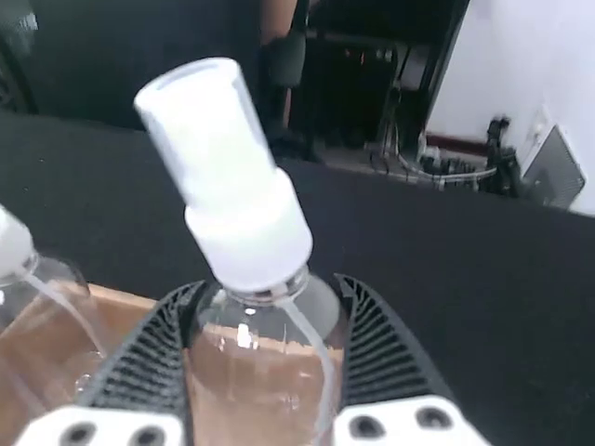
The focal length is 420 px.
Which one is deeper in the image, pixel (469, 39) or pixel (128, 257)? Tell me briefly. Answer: Pixel (469, 39) is further.
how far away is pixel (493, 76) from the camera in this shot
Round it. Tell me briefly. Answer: Pixel (493, 76) sits about 51 inches away.
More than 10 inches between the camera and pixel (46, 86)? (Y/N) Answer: Y
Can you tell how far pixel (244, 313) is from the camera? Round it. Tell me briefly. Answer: 4 inches or so.
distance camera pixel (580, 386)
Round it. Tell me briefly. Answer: I'd say 9 inches.
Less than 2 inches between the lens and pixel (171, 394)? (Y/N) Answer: N
